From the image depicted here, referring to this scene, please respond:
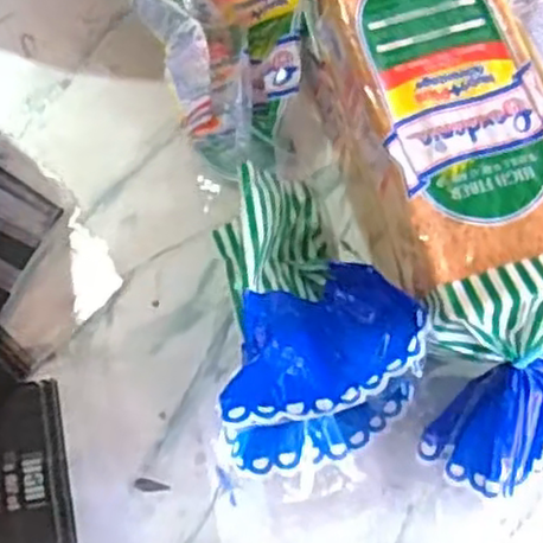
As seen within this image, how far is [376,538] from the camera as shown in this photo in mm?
541

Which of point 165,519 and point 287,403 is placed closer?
point 287,403

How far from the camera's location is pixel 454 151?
506mm

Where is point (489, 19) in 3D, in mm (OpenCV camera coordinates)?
(137, -159, 530)

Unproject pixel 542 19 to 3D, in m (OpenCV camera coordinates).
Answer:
(0.172, -0.160, 0.533)

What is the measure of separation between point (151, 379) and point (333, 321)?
0.13m

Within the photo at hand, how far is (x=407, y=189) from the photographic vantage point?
496 millimetres

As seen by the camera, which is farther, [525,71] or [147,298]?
[147,298]

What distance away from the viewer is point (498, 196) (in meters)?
0.50

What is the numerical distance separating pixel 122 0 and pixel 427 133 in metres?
0.28

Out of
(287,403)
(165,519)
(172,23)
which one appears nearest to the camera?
(287,403)

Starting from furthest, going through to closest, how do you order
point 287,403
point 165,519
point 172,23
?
point 172,23 > point 165,519 > point 287,403

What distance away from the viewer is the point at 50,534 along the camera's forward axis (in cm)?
52.7

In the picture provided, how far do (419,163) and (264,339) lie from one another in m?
0.14

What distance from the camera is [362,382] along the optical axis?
1.638ft

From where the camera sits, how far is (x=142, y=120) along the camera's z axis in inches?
23.94

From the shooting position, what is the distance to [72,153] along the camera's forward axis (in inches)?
23.63

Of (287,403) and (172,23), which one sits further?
(172,23)

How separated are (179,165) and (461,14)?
0.22 m

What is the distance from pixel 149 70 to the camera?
2.023 feet

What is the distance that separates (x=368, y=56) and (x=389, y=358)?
0.603 ft

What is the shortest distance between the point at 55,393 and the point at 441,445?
0.25 m

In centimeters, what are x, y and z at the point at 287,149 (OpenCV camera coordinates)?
(1.1, -8.2, 56.7)
